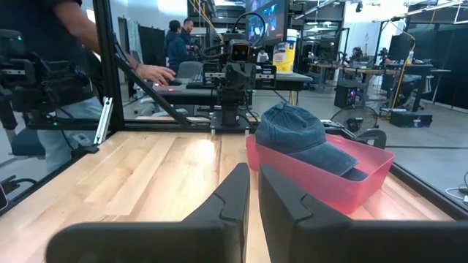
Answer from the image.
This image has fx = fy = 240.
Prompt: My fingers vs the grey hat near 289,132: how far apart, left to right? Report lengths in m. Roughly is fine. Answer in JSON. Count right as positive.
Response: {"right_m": 0.10}

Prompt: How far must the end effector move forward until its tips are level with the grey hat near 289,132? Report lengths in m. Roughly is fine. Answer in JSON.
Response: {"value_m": 0.35}

